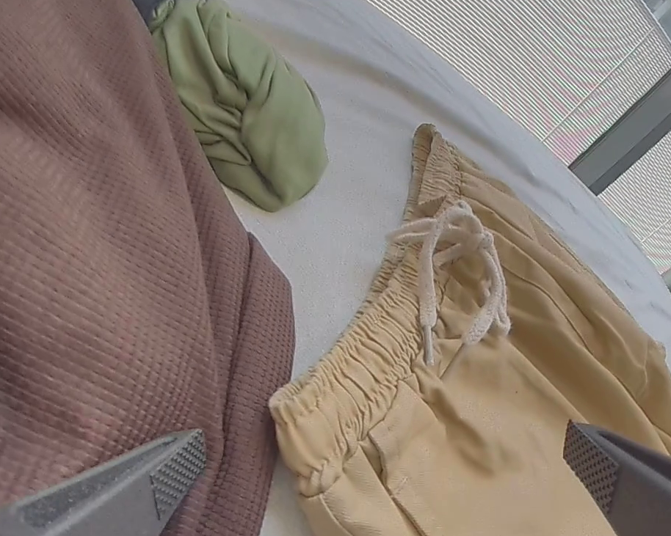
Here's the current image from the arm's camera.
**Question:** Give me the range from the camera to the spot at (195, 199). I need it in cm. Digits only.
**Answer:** 13.7

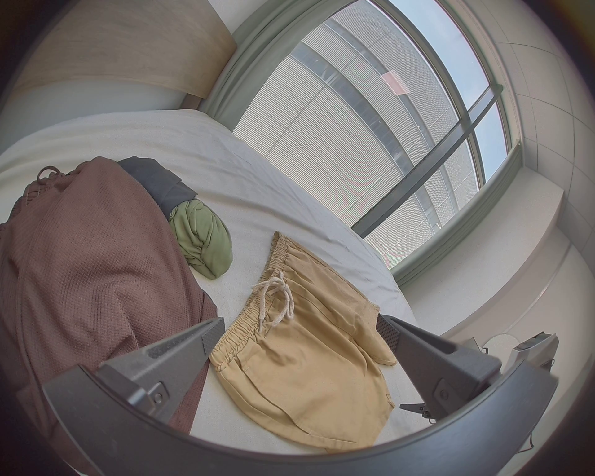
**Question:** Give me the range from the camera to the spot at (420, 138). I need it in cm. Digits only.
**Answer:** 103.8

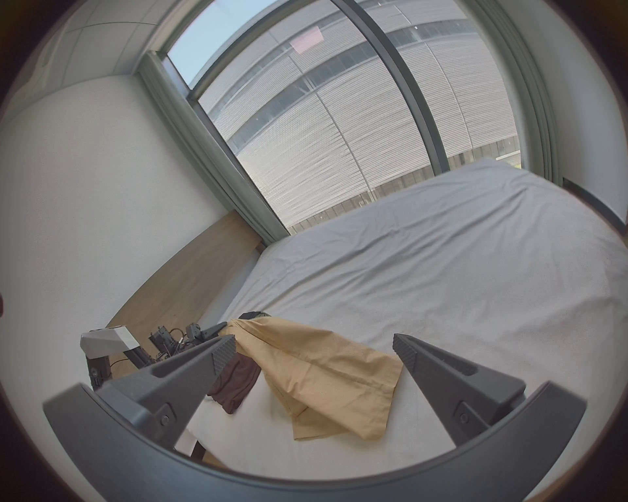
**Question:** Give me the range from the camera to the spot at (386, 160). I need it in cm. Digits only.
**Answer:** 110.4

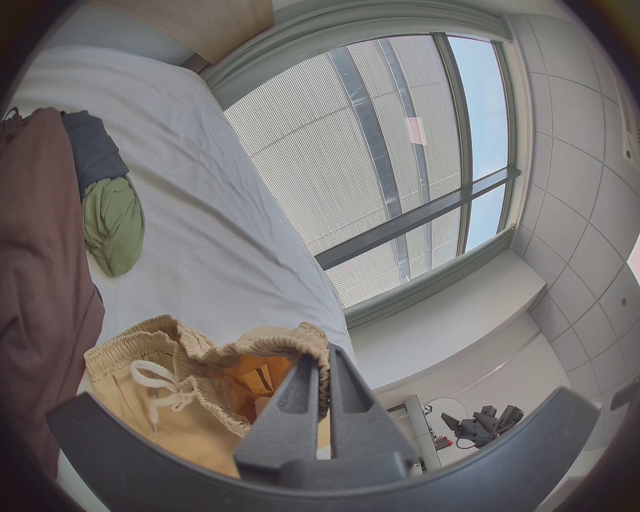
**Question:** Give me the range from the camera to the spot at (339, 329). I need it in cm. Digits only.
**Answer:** 109.1

